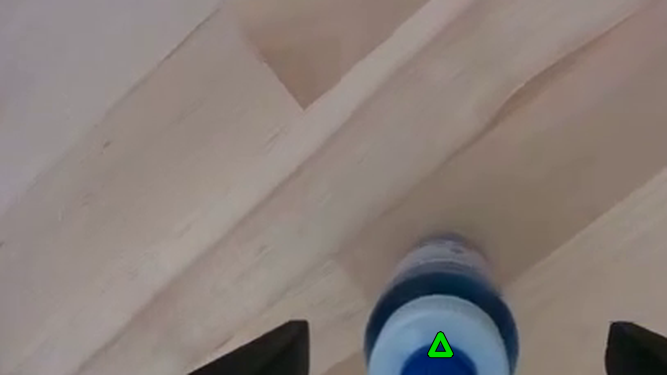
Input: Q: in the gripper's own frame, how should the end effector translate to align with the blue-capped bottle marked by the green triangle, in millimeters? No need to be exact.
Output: left by 3 mm and up by 7 mm
